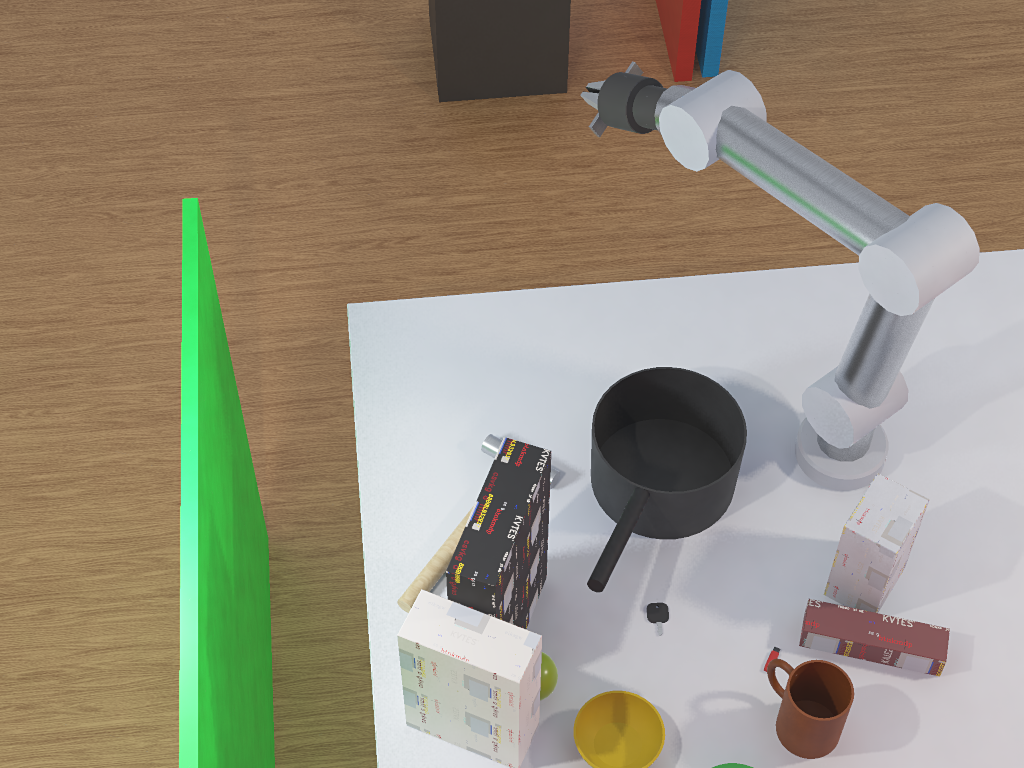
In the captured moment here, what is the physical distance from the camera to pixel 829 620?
217.1 centimetres

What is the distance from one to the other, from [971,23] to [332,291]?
1549mm

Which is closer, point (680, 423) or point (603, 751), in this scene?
point (603, 751)

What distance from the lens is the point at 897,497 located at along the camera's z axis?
2.13 metres

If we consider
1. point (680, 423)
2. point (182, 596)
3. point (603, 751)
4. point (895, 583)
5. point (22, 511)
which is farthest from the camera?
point (22, 511)

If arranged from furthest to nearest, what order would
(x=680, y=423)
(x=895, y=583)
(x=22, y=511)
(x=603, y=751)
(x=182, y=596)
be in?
(x=22, y=511), (x=680, y=423), (x=895, y=583), (x=603, y=751), (x=182, y=596)

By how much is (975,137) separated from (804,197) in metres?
1.68

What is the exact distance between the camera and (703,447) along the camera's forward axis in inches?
93.27

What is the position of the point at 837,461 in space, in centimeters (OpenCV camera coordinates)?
(43.2, 10.3, 231.9)

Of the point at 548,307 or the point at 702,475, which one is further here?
the point at 548,307

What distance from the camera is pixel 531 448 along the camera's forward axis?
201.9cm

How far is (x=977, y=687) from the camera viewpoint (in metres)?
2.16

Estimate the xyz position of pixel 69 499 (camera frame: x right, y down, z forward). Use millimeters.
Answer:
(-779, 203, 3074)

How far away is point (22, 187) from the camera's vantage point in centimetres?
351.5

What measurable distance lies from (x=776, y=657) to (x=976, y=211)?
1592 millimetres

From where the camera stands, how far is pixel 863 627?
7.103 ft

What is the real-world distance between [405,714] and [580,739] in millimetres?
213

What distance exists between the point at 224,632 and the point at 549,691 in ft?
1.39

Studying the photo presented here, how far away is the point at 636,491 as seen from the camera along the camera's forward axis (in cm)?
219.5

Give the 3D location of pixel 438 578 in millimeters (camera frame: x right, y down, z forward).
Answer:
(-94, 249, 2234)

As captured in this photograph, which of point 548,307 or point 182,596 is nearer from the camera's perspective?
point 182,596

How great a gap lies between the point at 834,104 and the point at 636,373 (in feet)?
5.12

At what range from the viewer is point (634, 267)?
3.40m
